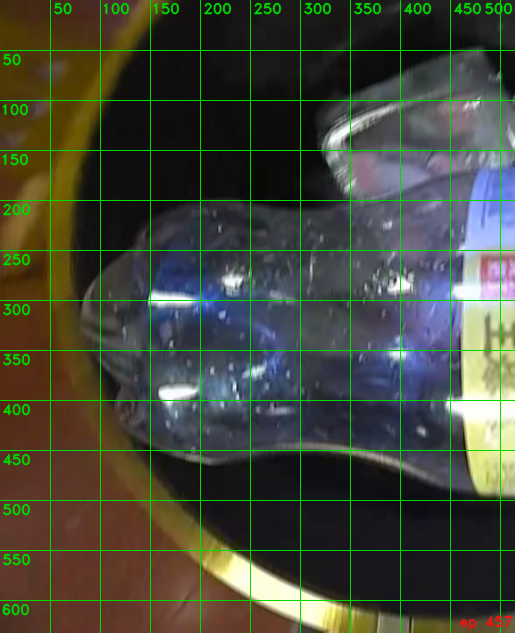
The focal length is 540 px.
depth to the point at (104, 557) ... 124.6 centimetres
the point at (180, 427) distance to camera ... 12.0 centimetres
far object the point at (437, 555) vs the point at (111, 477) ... The point at (111, 477)
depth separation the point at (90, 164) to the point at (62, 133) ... 22.3 centimetres
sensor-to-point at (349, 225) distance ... 10.0 centimetres
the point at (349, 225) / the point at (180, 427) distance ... 5.8 centimetres
